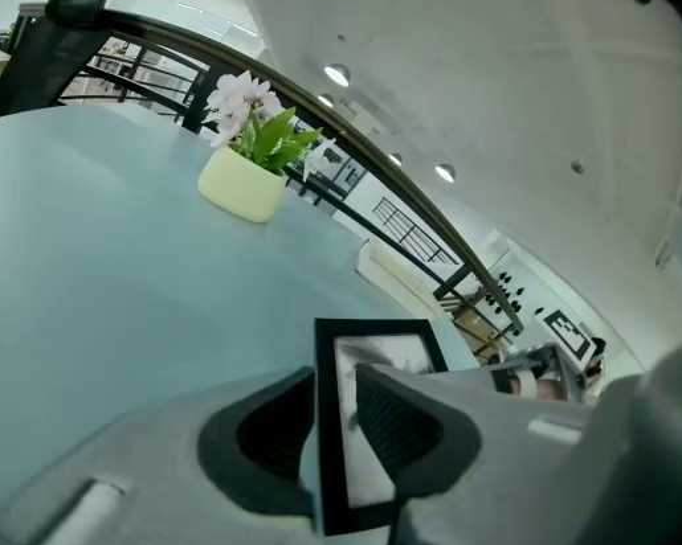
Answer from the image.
distance from camera to the surface at [509, 314]? Measure in m. Format: JSON
Answer:
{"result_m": 1.44}
How far would I have to move to get from the surface at [495, 177] to the surface at [412, 154] in a straight line? Measure in m. Format: JSON
Answer:
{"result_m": 2.63}
How far away does the surface at [470, 188] sit from the point where this was shot? Measure in m. Format: JSON
Answer:
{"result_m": 4.02}
which one closer to camera, the surface at [151, 237] or the surface at [405, 115]? Format: JSON
Answer:
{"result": "surface at [151, 237]"}
Is it the surface at [412, 154] or the surface at [495, 177] that's closer to the camera? Format: JSON
Answer:
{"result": "surface at [495, 177]"}
Using depth, how far is the surface at [405, 115] from the surface at [151, 237]? Measure in m. Format: JSON
Answer:
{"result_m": 5.51}
Give the depth of the surface at [334, 277] relative to the camera. Measure in m. Format: JSON
Answer:
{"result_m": 0.33}
Calculate the distance from the surface at [509, 314] to the surface at [470, 188]. Measure in m. Format: JSON
Answer:
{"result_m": 3.83}
